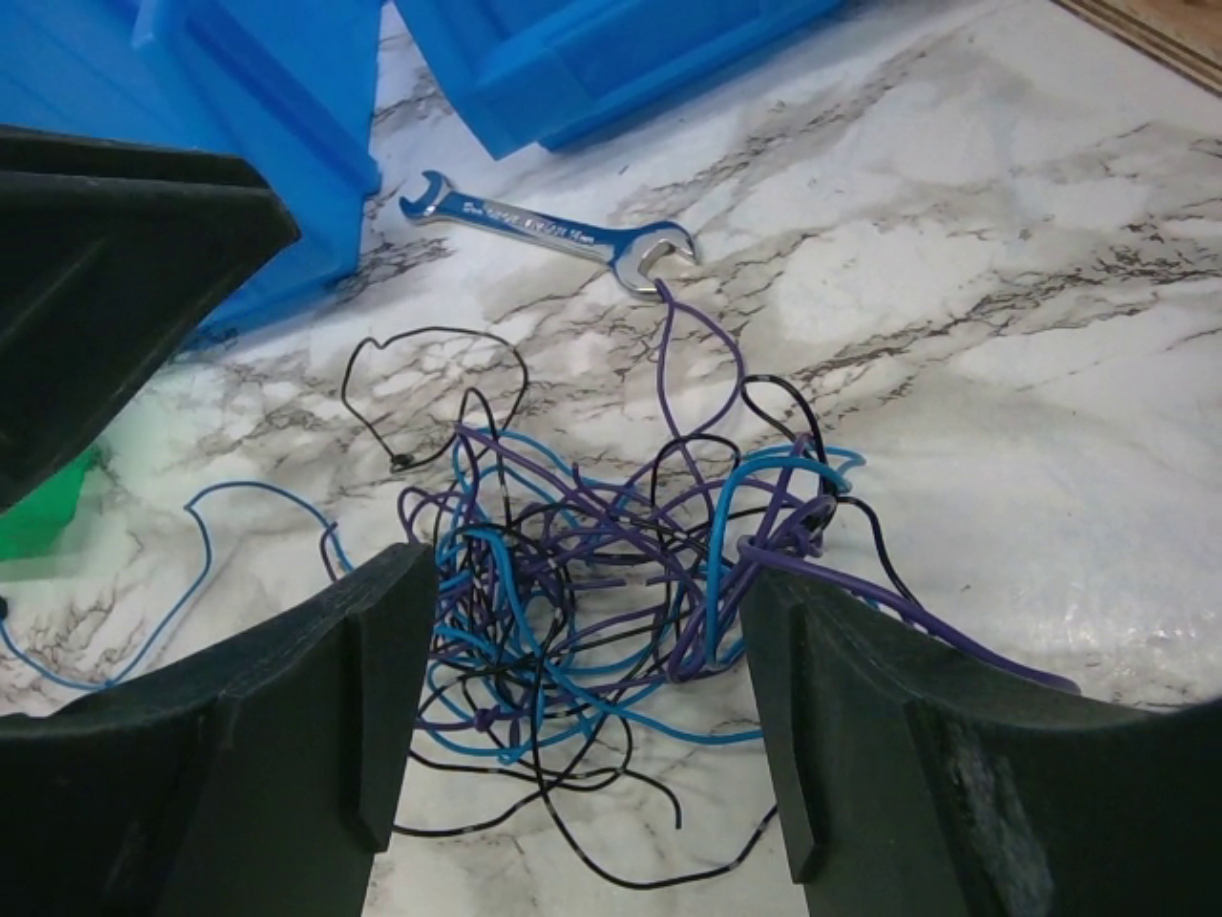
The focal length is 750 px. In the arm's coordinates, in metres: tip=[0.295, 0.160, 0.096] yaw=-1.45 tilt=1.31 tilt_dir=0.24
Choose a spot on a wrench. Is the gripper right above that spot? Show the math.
Wrench: at (631, 253)
Going straight down, the gripper lands at: (687, 619)
Gap right in the image ≈ -0.019 m
Gap up in the image ≈ 0.136 m
Image right, in the arm's axes = (cos(yaw), sin(yaw)) = (cos(-1.45), sin(-1.45)) = (0.121, -0.993)
Image up, in the arm's axes = (-sin(yaw), cos(yaw)) = (0.993, 0.121)
Move = gap right × image right + gap up × image up = -0.019 × (0.121, -0.993) + 0.136 × (0.993, 0.121) = (0.133, 0.035) m
Goal = tip + move = (0.295, 0.160) + (0.133, 0.035) = (0.428, 0.195) m
Distance to move = √(0.133² + 0.035²) = 0.138 m
Lined up (within 0.02 m)? 0.138 ≥ 0.02, so no
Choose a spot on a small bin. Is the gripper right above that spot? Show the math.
Small bin: at (545, 71)
Going straight down, the gripper lands at: (687, 619)
Gap right in the image ≈ -0.029 m
Gap up in the image ≈ 0.184 m
Image right, in the arm's axes = (cos(yaw), sin(yaw)) = (cos(-1.45), sin(-1.45)) = (0.121, -0.993)
Image up, in the arm's axes = (-sin(yaw), cos(yaw)) = (0.993, 0.121)
Move = gap right × image right + gap up × image up = -0.029 × (0.121, -0.993) + 0.184 × (0.993, 0.121) = (0.179, 0.051) m
Goal = tip + move = (0.295, 0.160) + (0.179, 0.051) = (0.474, 0.211) m
Distance to move = √(0.179² + 0.051²) = 0.186 m
Lined up (within 0.02 m)? 0.186 ≥ 0.02, so no
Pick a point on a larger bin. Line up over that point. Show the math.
Larger bin: at (260, 81)
Going straight down, the gripper lands at: (687, 619)
Gap right in the image ≈ -0.141 m
Gap up in the image ≈ 0.208 m
Image right, in the arm's axes = (cos(yaw), sin(yaw)) = (cos(-1.45), sin(-1.45)) = (0.121, -0.993)
Image up, in the arm's axes = (-sin(yaw), cos(yaw)) = (0.993, 0.121)
Move = gap right × image right + gap up × image up = -0.141 × (0.121, -0.993) + 0.208 × (0.993, 0.121) = (0.189, 0.165) m
Goal = tip + move = (0.295, 0.160) + (0.189, 0.165) = (0.484, 0.325) m
Distance to move = √(0.189² + 0.165²) = 0.251 m
Lined up to begin with (within 0.02 m)? 0.251 ≥ 0.02, so no
